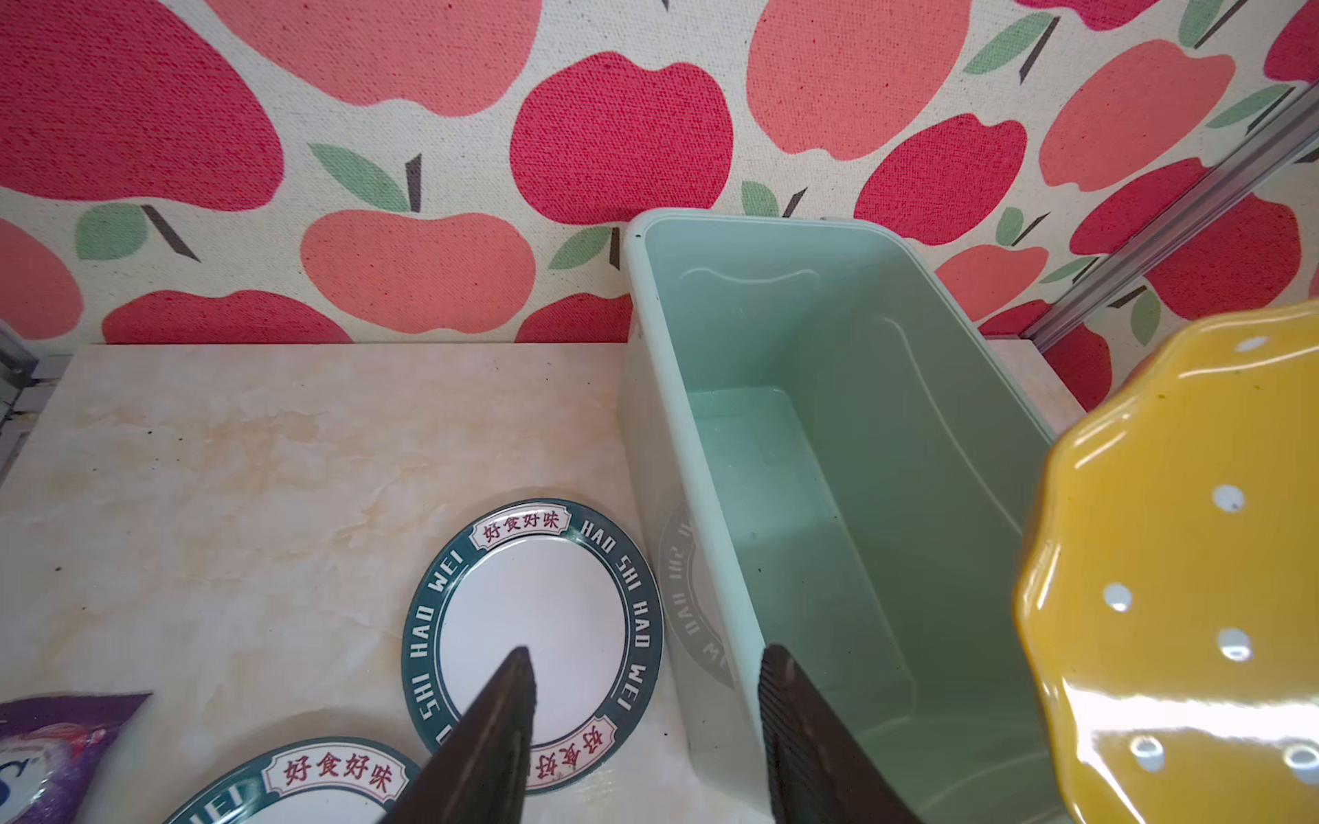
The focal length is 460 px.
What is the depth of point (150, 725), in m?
0.272
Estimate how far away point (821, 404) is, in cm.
47.0
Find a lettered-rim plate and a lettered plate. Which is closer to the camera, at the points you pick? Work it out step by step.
Lettered-rim plate: at (565, 759), depth ≈ 29.9 cm
Lettered plate: at (543, 579), depth ≈ 36.4 cm
Compare the depths: 29.9 < 36.4
Closer: lettered-rim plate
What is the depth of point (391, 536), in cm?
35.7
